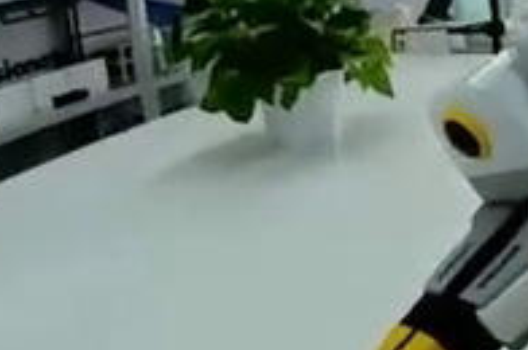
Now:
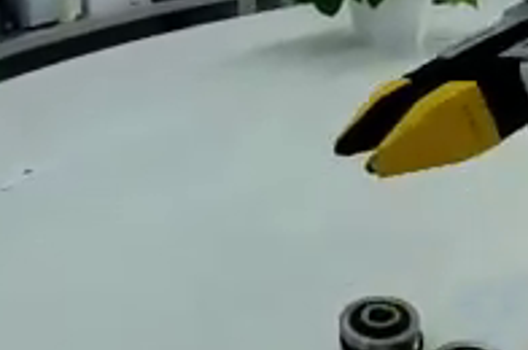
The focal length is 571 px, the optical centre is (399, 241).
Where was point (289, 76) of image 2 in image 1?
[213, 198]
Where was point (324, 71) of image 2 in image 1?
[246, 184]
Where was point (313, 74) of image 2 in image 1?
[236, 188]
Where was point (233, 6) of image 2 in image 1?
[136, 104]
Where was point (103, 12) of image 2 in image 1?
[8, 123]
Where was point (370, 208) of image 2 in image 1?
out of view
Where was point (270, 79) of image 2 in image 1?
[194, 204]
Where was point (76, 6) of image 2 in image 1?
out of view
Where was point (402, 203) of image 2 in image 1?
out of view
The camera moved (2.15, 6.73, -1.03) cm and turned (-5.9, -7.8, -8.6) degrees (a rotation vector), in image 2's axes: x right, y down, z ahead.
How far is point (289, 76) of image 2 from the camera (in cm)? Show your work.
In image 1: (213, 198)
Lens distortion: too large to triangulate
Depth ~ 77.5 cm
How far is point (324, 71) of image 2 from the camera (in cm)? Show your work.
In image 1: (246, 184)
Lens distortion: too large to triangulate
Depth ~ 79.9 cm
